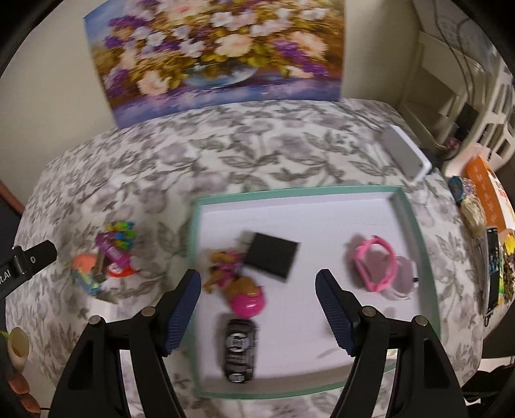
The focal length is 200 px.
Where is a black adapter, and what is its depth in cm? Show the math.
Location: (272, 257)
Edge pixels: (249, 246), (293, 263)
Size in pixels = √((293 - 249)² + (263 - 246)²) = 47 px
True size ≈ 4.8 cm
Distance from the camera = focal length × true size / size in pixels = 200 × 4.8 / 47 = 20.4 cm
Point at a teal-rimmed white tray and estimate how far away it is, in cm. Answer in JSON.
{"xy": [415, 231], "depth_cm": 20.3}
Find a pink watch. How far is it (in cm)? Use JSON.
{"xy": [375, 267], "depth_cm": 20.7}
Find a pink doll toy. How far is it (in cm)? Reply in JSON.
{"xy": [238, 283], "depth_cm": 17.7}
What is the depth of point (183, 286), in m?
0.093
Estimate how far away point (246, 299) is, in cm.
16.9
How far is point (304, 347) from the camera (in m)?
0.174
